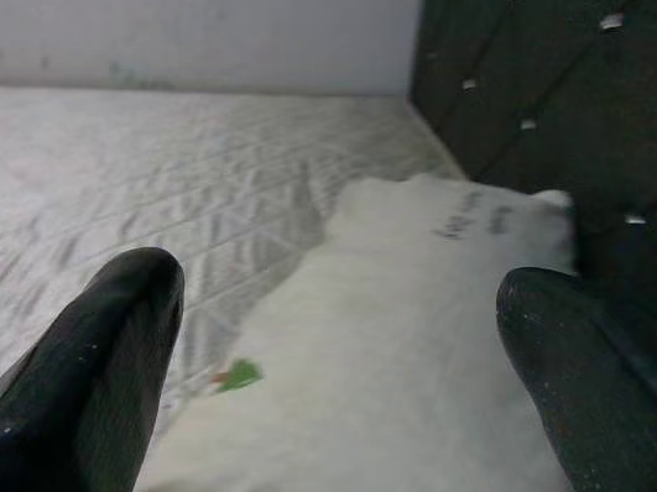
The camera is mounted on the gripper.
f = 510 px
Question: How far from the camera would you say the pillow at (407,375) is?
Answer: Approx. 400 millimeters.

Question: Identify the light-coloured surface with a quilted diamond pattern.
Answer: It looks like a mattress with a quilted cover.

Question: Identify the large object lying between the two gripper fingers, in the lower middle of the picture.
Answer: A white pillow

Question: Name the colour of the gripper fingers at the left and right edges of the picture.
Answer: Black

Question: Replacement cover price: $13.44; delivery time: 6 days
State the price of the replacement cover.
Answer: $13.44

